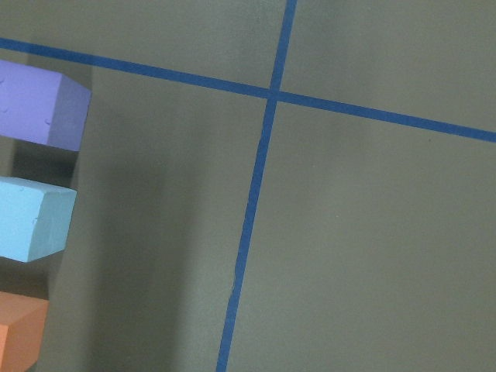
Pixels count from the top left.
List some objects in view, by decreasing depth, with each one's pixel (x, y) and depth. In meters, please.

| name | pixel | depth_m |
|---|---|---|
| orange block | [22, 318] | 0.308 |
| purple block | [38, 105] | 0.287 |
| light blue block | [36, 217] | 0.287 |

